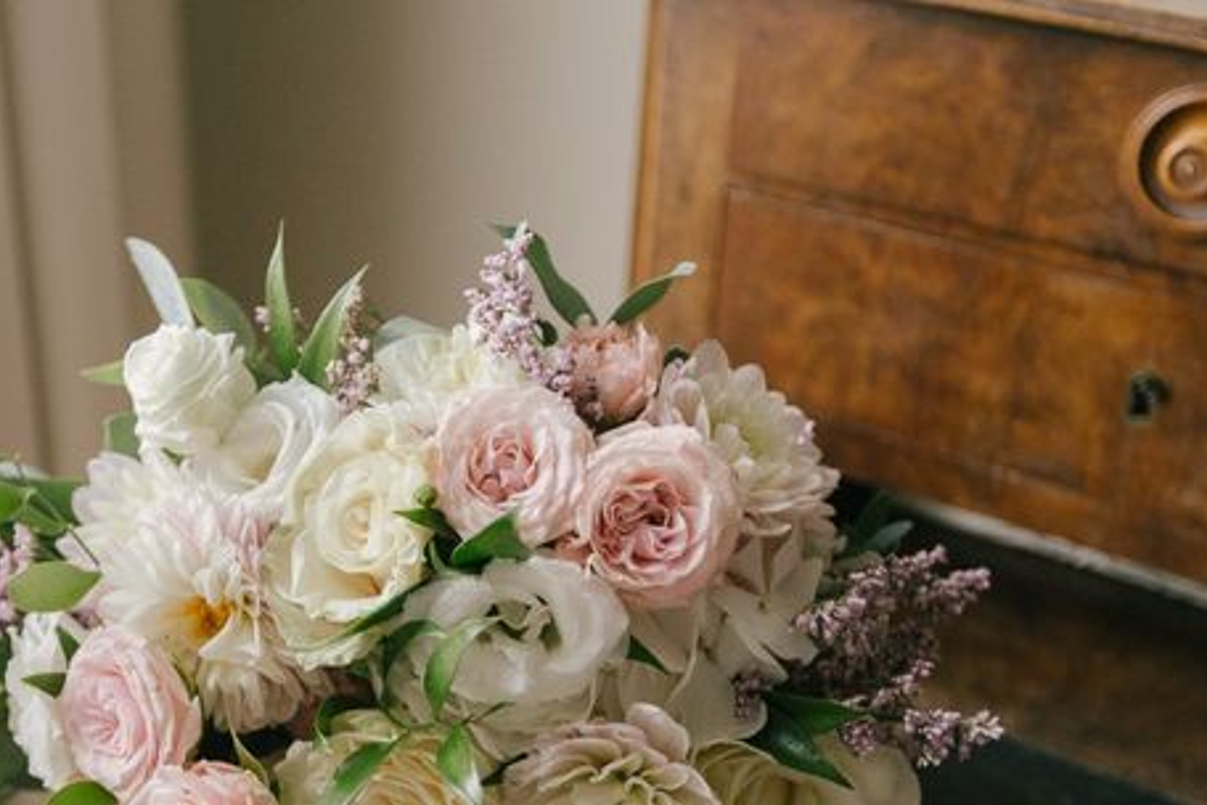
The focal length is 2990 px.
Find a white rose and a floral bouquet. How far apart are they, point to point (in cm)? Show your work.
White rose: at (348, 533), depth ≈ 91.8 cm
Floral bouquet: at (385, 650), depth ≈ 93.6 cm
Offset across the image ≈ 3.7 cm
Depth offset = 93.6 - 91.8 = 1.8 cm
Total distance = √(offset across the image² + depth offset²) = √(3.7² + 1.8²) = 4.1 cm
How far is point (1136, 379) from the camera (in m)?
1.145
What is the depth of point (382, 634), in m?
0.927
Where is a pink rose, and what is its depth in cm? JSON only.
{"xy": [657, 515], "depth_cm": 91.0}
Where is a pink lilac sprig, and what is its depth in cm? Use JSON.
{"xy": [895, 655], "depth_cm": 95.4}
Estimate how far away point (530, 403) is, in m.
0.913
